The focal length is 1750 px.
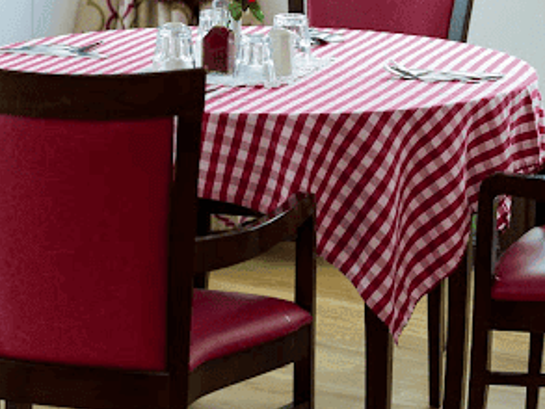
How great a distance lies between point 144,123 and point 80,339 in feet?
1.28

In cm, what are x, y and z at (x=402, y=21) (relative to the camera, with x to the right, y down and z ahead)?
(33, -46, 440)

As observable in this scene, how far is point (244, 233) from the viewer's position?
291cm

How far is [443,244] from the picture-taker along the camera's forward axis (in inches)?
133

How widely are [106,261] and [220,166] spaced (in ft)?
1.95

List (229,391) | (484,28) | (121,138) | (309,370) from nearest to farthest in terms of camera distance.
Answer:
(121,138) < (309,370) < (229,391) < (484,28)

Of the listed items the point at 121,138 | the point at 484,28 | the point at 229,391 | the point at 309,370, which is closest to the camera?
the point at 121,138

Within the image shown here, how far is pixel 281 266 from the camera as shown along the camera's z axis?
5.24m

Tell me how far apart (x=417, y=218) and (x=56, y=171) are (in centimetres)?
91

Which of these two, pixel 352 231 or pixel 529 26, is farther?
pixel 529 26

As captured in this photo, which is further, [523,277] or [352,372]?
[352,372]

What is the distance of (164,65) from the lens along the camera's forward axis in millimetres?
3574

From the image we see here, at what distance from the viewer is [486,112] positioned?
3.44 meters

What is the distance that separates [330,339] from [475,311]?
49.6 inches

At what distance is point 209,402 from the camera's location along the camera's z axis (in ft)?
13.6

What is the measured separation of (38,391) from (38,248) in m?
0.26

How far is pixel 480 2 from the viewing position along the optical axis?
16.4ft

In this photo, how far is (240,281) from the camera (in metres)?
5.07

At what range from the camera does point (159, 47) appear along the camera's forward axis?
3.60 metres

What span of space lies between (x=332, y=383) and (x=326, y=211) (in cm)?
109

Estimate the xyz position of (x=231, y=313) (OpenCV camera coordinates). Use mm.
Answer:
(-71, 188, 3022)

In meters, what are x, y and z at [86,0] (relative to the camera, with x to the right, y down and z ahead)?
(-0.57, -0.63, 5.38)

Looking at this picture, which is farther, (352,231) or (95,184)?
(352,231)
